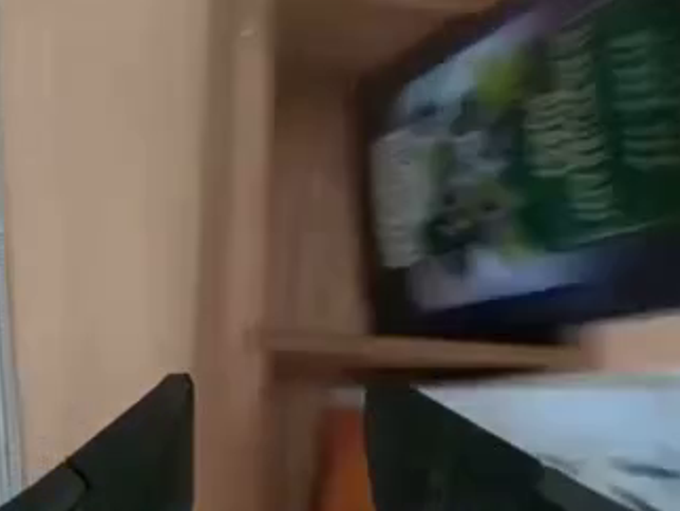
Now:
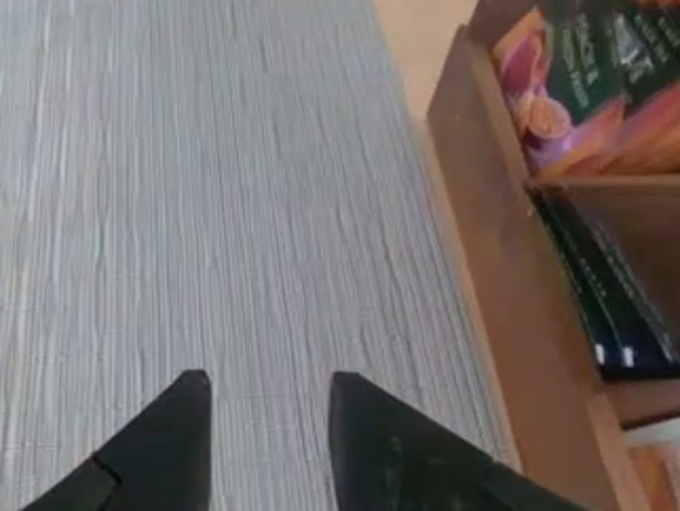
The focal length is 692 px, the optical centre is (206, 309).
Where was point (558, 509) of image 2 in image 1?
on the gripper
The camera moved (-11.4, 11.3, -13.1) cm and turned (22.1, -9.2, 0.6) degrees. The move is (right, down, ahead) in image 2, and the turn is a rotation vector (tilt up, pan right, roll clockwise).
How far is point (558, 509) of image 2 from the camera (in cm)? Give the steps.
Match in image 1: it moves with the camera, so can't triangulate
Depth ≈ 6.7 cm
